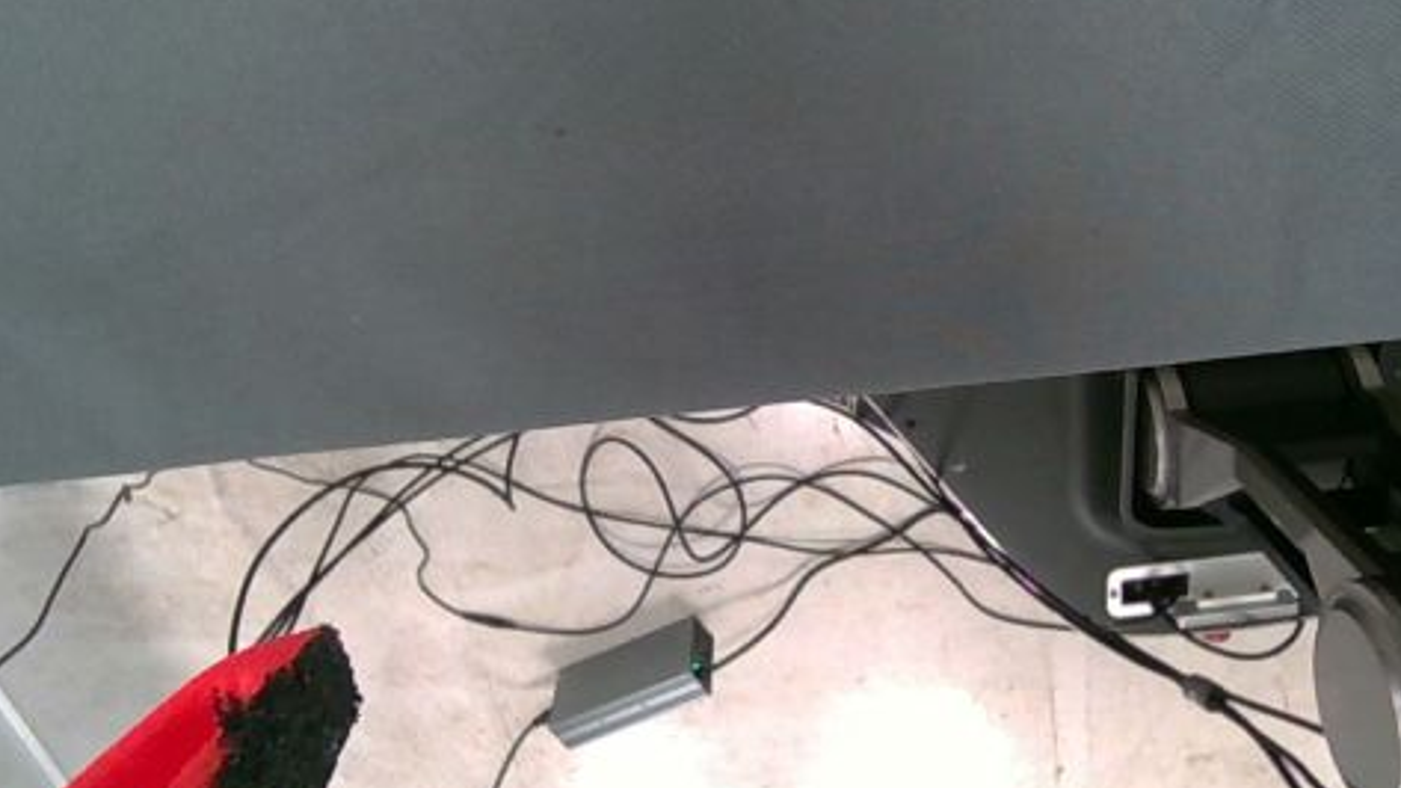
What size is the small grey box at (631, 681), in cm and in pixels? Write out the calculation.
Physical span ≈ 23.1 cm
Edges: (553, 712), (713, 649)
Span in pixels = √((713 − 553)² + (712 − 649)²) = 172 px
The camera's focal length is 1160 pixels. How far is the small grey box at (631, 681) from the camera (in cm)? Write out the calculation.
Distance = focal length × physical span ÷ span in pixels = 1160 × 23.1 ÷ 172 = 155.8 cm
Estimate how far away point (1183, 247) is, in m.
0.22
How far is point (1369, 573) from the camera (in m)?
0.60
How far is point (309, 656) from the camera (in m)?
0.09
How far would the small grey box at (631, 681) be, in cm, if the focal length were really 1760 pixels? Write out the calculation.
Distance = focal length × physical span ÷ span in pixels = 1760 × 23.1 ÷ 172 = 236.4 cm
